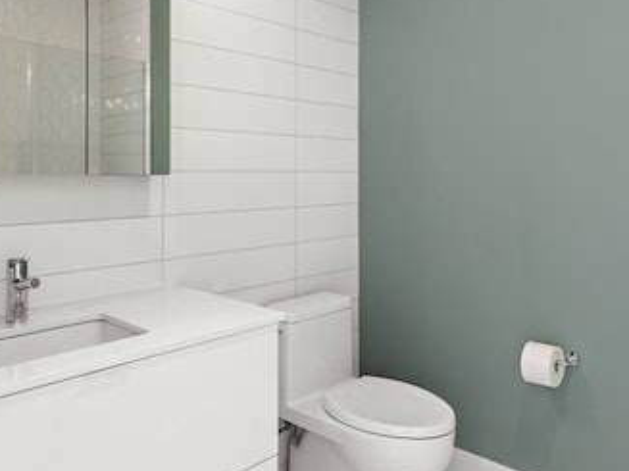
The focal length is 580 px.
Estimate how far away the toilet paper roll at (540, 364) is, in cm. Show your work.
Edge pixels: (519, 364), (567, 364)
True size ≈ 15.5 cm
Apparent size = 567 − 519 = 48 px
Depth = focal length × true size ÷ apparent size = 580 × 15.5 ÷ 48 = 187.3 cm
